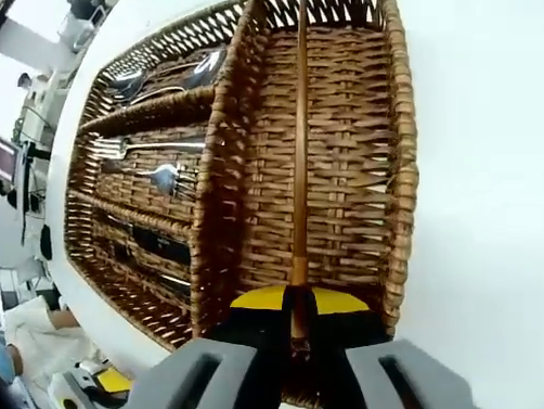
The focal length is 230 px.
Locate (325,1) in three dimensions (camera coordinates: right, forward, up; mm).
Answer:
(32, 106, 135)

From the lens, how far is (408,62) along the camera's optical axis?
7.0cm

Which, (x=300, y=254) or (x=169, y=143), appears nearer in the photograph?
(x=300, y=254)

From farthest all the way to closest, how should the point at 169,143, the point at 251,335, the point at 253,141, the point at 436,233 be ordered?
the point at 169,143 → the point at 253,141 → the point at 436,233 → the point at 251,335

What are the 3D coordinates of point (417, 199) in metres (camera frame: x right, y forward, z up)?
(0.082, 0.111, 0.002)

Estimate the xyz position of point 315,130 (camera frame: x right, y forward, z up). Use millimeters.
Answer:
(26, 131, 44)

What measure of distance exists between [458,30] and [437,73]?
0.197 ft

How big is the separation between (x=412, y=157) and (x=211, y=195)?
93mm

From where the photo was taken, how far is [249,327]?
0.08 metres

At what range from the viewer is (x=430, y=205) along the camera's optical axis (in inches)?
4.25

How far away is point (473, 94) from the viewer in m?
0.09

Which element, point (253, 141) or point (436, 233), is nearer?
point (436, 233)

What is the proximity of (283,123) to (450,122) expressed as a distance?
10.8cm

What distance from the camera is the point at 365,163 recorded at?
11.9 centimetres

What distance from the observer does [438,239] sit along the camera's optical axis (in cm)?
10.5

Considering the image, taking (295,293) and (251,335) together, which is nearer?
(251,335)

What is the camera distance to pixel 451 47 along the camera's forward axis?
0.10m

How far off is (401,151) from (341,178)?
5.2 centimetres

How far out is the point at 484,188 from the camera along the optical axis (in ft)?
0.30

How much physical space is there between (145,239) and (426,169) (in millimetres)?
218

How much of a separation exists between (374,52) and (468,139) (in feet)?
0.27

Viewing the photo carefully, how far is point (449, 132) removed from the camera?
103 millimetres

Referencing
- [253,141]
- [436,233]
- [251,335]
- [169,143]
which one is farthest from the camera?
[169,143]
